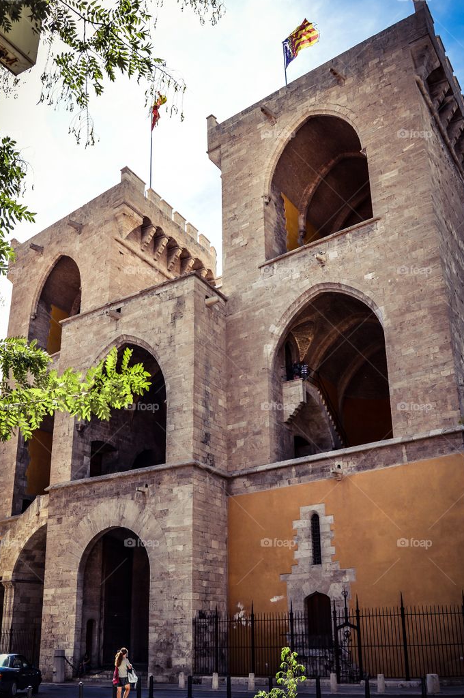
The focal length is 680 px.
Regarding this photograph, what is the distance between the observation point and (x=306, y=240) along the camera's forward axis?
76.9ft

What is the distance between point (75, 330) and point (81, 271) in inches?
145

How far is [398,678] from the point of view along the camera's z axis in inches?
535

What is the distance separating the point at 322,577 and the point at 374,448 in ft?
10.6

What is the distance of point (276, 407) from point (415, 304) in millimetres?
4715

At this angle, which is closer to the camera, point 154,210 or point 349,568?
point 349,568

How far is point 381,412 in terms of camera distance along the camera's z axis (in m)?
25.3

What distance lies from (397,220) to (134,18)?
12.4m

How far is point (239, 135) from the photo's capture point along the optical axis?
2266 centimetres

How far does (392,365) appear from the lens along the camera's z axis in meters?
16.3

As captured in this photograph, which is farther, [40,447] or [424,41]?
[40,447]

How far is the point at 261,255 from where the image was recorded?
20.4m

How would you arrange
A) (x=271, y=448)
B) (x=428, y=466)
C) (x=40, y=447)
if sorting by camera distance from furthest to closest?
(x=40, y=447), (x=271, y=448), (x=428, y=466)

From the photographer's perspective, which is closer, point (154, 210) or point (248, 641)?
point (248, 641)

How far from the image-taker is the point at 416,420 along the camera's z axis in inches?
607

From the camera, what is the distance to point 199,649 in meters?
15.4

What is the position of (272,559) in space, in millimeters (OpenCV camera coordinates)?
(1000, 5187, 16737)

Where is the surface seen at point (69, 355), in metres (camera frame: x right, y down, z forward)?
(-5.18, 0.21, 21.75)

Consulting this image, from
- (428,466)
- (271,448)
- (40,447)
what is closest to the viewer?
(428,466)

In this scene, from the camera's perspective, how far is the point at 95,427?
2088 centimetres

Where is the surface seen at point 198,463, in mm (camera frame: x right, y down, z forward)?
(-839, 2838, 16911)

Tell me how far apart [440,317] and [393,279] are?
1.79m

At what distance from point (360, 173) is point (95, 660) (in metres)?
17.8
